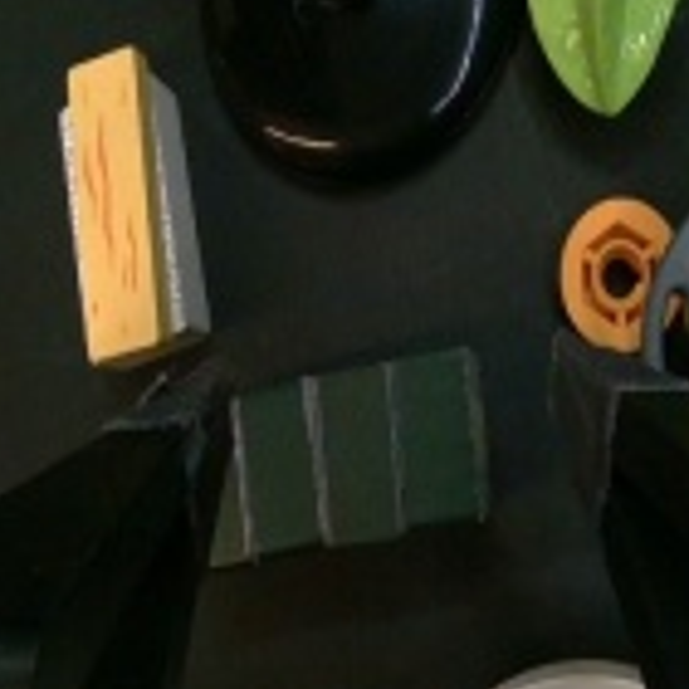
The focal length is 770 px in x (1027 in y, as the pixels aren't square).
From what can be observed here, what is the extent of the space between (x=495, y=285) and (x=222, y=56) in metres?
0.11

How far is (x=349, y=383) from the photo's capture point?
22.2 centimetres

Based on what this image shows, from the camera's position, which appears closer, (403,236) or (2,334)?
(403,236)

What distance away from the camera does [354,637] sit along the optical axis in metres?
0.25

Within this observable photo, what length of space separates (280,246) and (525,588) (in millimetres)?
119

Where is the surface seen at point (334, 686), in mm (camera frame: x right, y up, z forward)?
(-3, -83, 255)

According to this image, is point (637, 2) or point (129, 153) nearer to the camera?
point (637, 2)

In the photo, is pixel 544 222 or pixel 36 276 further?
pixel 36 276

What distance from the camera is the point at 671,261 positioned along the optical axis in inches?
7.48

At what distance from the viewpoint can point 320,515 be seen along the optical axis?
0.729 feet

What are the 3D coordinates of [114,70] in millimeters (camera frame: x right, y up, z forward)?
(-78, 69, 257)

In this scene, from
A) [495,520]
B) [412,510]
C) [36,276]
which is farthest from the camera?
[36,276]

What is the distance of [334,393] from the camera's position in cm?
22.3

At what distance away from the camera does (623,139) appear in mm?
245

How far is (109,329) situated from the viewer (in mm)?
250

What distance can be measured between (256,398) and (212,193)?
0.256ft

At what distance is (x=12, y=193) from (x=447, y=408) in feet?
0.63

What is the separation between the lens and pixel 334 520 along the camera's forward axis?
0.725 feet

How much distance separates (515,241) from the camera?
25.1 centimetres

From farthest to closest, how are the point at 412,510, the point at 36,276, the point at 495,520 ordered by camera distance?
1. the point at 36,276
2. the point at 495,520
3. the point at 412,510

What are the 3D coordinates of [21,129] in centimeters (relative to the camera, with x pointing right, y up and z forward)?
(-12.9, 6.5, 30.6)

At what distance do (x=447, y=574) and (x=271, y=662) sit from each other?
64mm

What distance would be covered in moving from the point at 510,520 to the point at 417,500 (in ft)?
0.15
